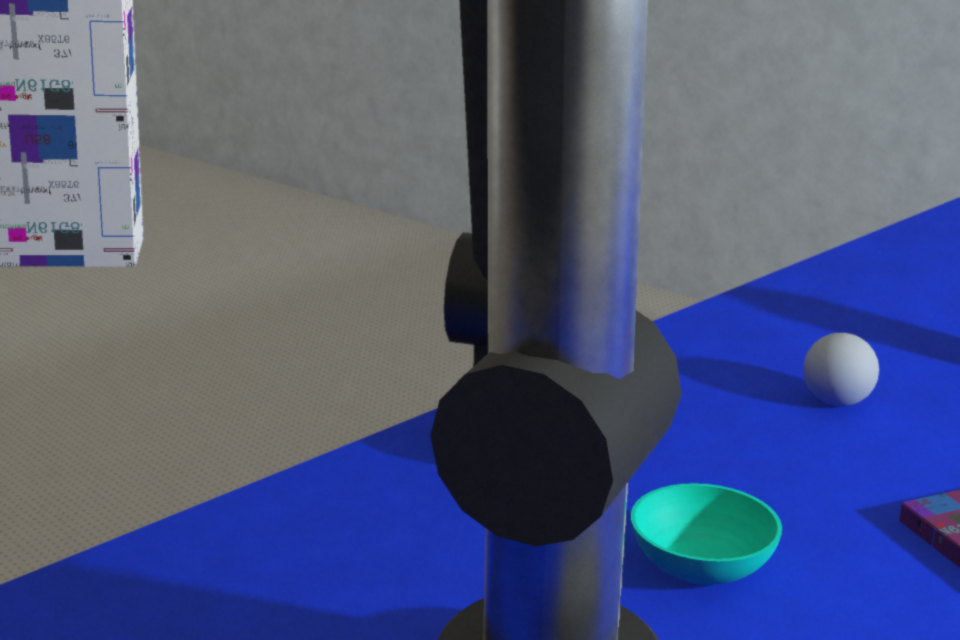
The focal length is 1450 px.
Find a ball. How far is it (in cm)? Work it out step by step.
Location: (841, 369)
Edge pixels: (803, 369), (878, 369)
Size in pixels = 878 − 803 = 75 px
Real size ≈ 6.3 cm
Depth = focal length × real size ÷ size in pixels = 1450 × 6.3 ÷ 75 = 121.8 cm
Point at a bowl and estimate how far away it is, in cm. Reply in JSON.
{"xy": [705, 532], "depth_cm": 107.1}
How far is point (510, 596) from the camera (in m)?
0.841
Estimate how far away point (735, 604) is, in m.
0.999
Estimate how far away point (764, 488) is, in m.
1.148
